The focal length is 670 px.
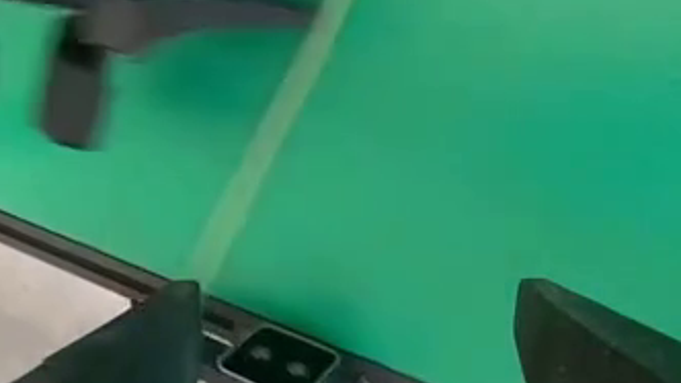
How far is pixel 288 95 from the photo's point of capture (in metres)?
0.302

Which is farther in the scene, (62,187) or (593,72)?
(62,187)

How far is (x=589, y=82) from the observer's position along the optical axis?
0.250 metres

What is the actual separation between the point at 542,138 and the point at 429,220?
5.7 cm

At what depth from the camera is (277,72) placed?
0.302 metres

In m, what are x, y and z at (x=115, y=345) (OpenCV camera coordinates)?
(-0.025, 0.017, 0.074)

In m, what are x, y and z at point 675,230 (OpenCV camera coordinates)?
(0.121, 0.014, 0.248)

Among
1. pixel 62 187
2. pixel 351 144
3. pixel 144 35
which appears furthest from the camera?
pixel 62 187

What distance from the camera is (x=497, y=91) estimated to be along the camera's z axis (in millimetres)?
264

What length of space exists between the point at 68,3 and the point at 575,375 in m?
0.177

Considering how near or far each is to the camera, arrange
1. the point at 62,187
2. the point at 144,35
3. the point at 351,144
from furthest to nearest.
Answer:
the point at 62,187
the point at 351,144
the point at 144,35

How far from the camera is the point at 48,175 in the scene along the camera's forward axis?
372mm

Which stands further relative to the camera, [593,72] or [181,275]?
[181,275]

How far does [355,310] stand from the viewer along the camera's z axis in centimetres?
30.8

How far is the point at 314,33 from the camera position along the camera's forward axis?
0.291 meters

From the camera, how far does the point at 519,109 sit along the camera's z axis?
26.2cm

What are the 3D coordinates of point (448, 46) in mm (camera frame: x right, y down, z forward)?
(43, -58, 269)

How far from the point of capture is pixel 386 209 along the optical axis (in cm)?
29.3

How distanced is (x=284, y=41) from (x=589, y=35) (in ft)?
0.416

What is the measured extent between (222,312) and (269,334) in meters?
0.236

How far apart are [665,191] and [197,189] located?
0.680 ft

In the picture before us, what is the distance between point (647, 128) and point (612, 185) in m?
0.024

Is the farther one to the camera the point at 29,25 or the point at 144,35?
the point at 29,25
